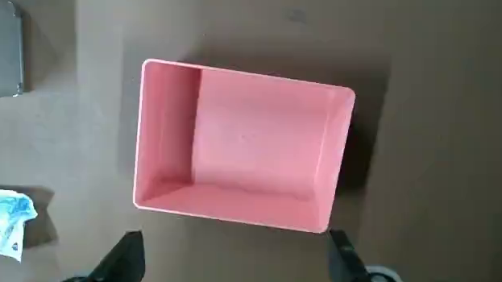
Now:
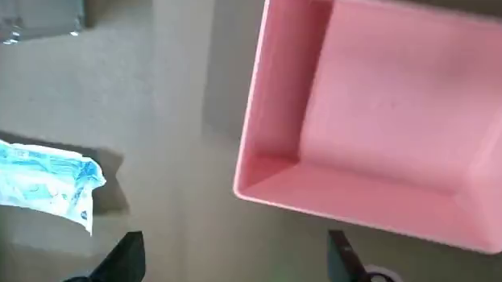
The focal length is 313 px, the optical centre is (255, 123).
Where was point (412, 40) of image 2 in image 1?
[257, 92]
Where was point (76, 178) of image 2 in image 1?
[10, 213]
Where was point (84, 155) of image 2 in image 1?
[18, 192]
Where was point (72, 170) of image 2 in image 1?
[7, 206]
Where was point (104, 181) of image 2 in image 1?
[35, 214]
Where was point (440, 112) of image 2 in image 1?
[285, 140]
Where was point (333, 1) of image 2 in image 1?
[199, 68]
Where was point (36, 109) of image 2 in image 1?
out of view
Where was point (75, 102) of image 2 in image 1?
[13, 149]
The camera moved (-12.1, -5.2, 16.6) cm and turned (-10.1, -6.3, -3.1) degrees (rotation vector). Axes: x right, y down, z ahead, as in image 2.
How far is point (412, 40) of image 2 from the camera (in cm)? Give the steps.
Match in image 1: (257, 92)
Lens distortion: small
Corrected for the turn = (257, 92) rotated by (10.1, 6.3, 3.1) degrees = (296, 35)
Parallax in x = 296 - 412 = -116 px
Pixels from centre = 296 - 255 = 41 px
Depth = (focal length * move right - pixels from centre * move ahead) / parallax = (313 * (-12.1) - 41 * 16.6) / (-116) = (-3787.3 - 680.6) / (-116) = -4467.9 / (-116) = 38.5 cm
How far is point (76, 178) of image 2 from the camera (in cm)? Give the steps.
Match in image 1: (10, 213)
Lens distortion: small
Corrected for the turn = (10, 213) rotated by (10.1, 6.3, 3.1) degrees = (65, 140)
Parallax in y = 140 - 178 = -38 px
Pixels from centre = 140 - 123 = 17 px
Depth = (focal length * move down - pixels from centre * move ahead) / parallax = (313 * (-5.2) - 17 * 16.6) / (-38) = (-1627.6 - 282.2) / (-38) = -1909.8 / (-38) = 50.3 cm
